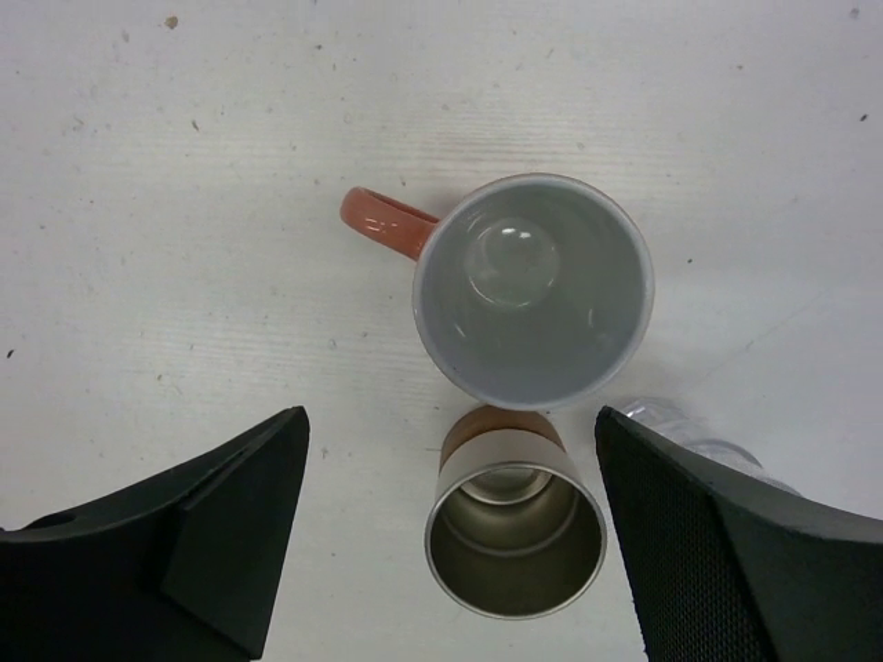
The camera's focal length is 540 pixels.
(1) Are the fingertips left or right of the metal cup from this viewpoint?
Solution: left
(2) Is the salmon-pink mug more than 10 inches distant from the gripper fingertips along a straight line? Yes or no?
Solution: no
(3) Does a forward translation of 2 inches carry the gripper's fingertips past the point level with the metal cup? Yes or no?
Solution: yes
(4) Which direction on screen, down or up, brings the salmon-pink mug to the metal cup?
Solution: down
